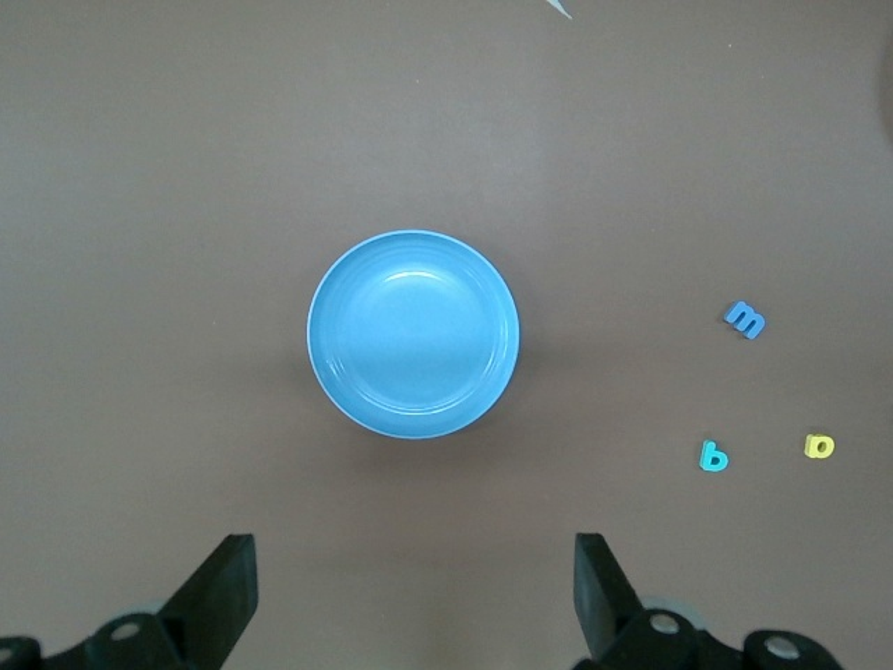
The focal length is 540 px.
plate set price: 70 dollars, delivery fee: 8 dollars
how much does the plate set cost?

70 dollars

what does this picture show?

it shows a blue plate and a few small letter-shaped pieces on a plain grayish-brown surface, with a black gripper at the bottom edge.

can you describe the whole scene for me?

a round blue plate sits near the middle of a plain grayish-brown surface. off to the right are three small colorful letter-shaped pieces, two in shades of blue and one yellow. two dark gripper fingers poke in from the bottom corners.

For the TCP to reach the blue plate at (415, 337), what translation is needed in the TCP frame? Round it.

Travel 2 cm left, 3 cm up and 36 cm forward.

